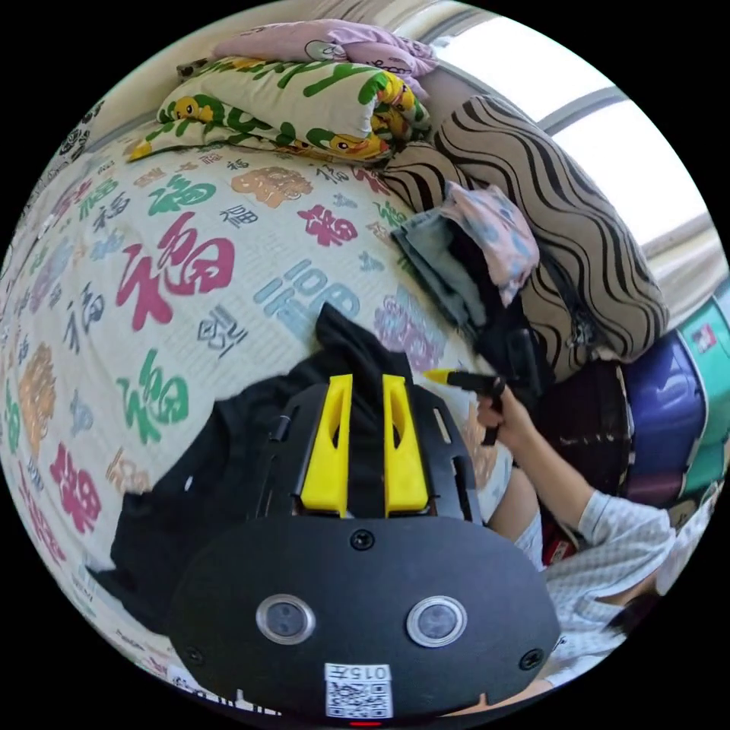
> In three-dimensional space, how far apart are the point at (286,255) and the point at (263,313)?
Somewhere around 11.2 centimeters.
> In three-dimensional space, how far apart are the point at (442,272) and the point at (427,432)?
Somewhere around 41.2 centimeters.
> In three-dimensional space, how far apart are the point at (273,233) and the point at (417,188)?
Somewhere around 45.5 centimeters.
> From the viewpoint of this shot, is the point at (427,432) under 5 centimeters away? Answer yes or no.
No
